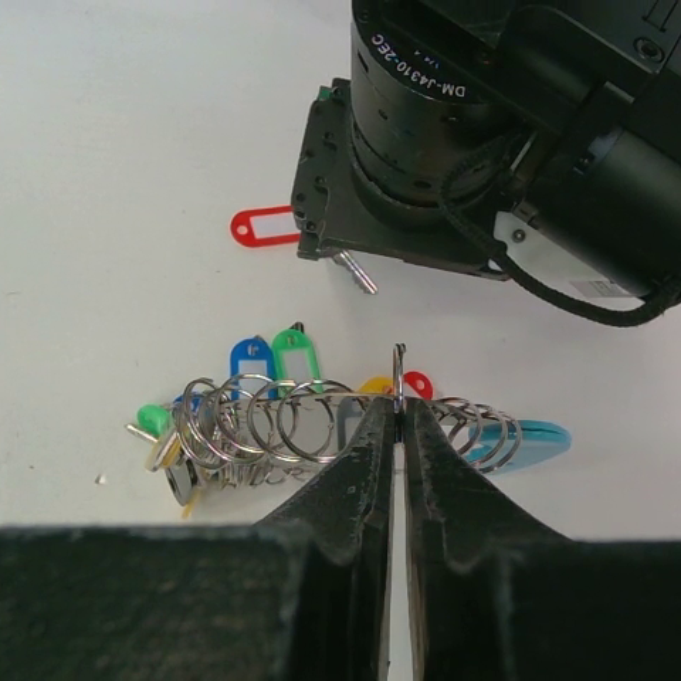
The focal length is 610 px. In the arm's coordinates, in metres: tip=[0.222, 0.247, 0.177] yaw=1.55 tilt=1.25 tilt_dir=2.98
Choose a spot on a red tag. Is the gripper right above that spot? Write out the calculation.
Red tag: at (261, 226)
Going straight down, the gripper lands at: (267, 483)
Offset right in the image ≈ -0.013 m
Offset up in the image ≈ 0.141 m
Image right, in the arm's axes = (cos(yaw), sin(yaw)) = (cos(1.55), sin(1.55)) = (0.021, 1.000)
Image up, in the arm's axes = (-sin(yaw), cos(yaw)) = (-1.000, 0.021)
Move = offset right × image right + offset up × image up = -0.013 × (0.021, 1.000) + 0.141 × (-1.000, 0.021) = (-0.141, -0.010) m
Target = tip + move = (0.222, 0.247) + (-0.141, -0.010) = (0.081, 0.237) m
Distance to move = √((-0.141)² + (-0.010)²) = 0.141 m
Lined up (within 0.02 m)? 0.141 ≥ 0.02, so no
